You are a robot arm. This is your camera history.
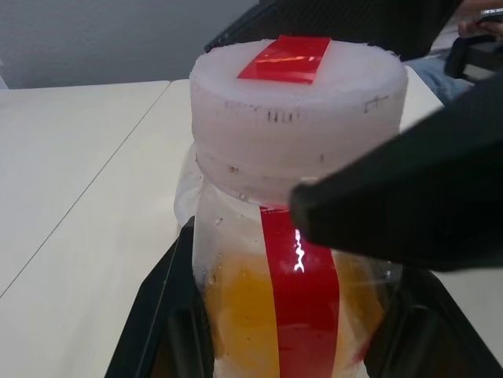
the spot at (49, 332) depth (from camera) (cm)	17.6
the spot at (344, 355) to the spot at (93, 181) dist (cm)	29.0
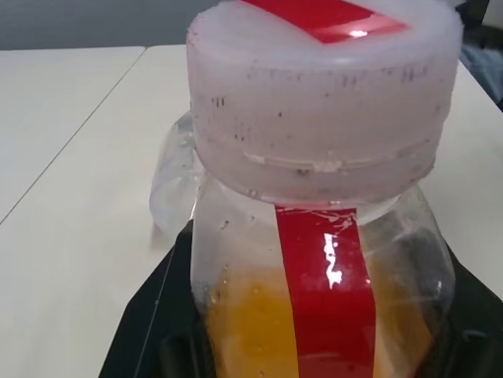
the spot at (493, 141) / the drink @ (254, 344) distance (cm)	30.9
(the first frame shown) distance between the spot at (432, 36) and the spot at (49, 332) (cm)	22.8
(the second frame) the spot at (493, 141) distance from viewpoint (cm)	29.6
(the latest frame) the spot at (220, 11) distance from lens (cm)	6.4
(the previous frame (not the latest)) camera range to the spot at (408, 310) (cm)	6.0
